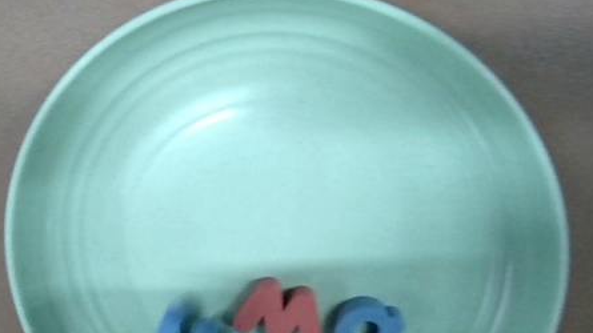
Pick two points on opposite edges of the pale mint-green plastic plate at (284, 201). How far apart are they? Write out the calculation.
True size ≈ 19.6 cm
Opposite edges: (11, 288), (556, 177)
Size in the image = sqrt((556 - 11)^2 + (288 - 177)^2) = 556 px
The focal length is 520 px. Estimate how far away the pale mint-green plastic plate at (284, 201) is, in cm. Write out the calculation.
Distance = focal length * true size / size in the image = 520 * 19.6 / 556 = 18.3 cm
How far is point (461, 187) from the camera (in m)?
0.186
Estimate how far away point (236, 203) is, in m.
0.204
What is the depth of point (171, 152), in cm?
20.3
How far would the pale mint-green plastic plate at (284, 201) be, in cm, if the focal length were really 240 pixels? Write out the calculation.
Distance = focal length * true size / size in the image = 240 * 19.6 / 556 = 8.5 cm
